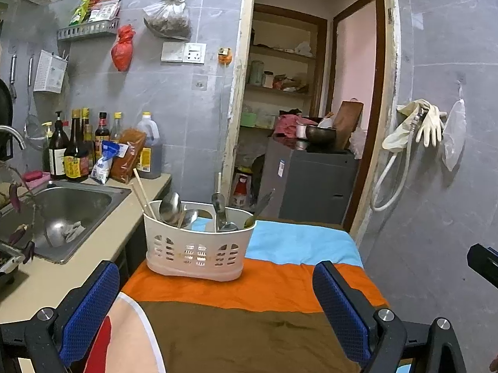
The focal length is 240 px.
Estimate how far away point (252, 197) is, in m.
2.046
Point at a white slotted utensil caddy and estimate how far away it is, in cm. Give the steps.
Position in the image: (211, 255)
Edges: (146, 234), (247, 246)
Span in pixels = √((247 − 146)² + (246 − 234)²) = 102 px
True span ≈ 17.6 cm
Depth = focal length × true span / span in pixels = 240 × 17.6 / 102 = 41.4 cm
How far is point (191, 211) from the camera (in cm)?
39.4
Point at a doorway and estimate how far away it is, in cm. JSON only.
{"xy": [315, 8], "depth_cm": 162.8}
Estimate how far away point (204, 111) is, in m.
0.910
